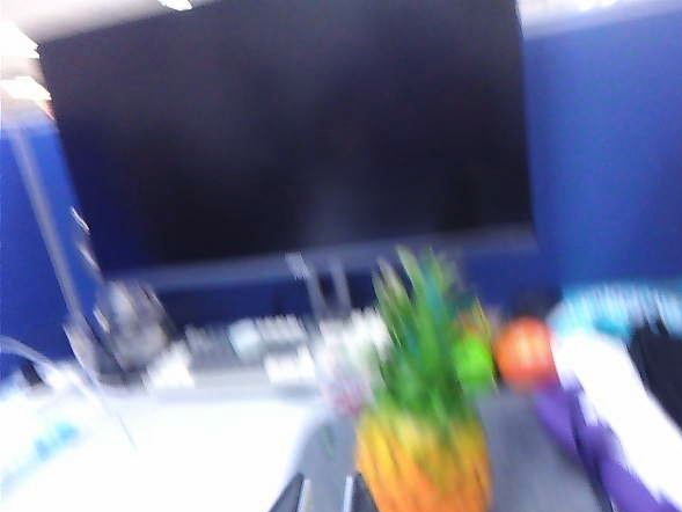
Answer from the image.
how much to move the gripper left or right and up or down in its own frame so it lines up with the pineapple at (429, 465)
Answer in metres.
right: 0.040, then down: 0.210
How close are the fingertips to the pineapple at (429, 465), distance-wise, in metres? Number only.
0.275
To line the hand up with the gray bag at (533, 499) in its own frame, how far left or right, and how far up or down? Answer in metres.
right: 0.130, then down: 0.293
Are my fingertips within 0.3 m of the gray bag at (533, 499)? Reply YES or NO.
NO.
